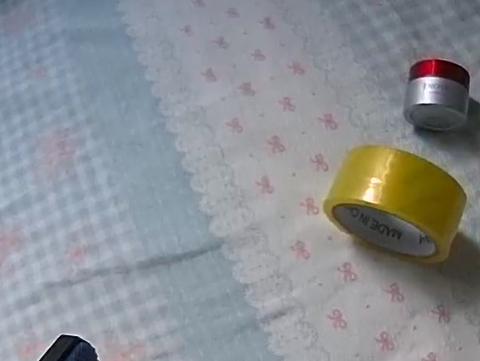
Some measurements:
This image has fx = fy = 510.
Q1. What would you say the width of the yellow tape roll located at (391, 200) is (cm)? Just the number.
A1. 8.7

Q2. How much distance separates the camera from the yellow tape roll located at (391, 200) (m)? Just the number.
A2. 0.314

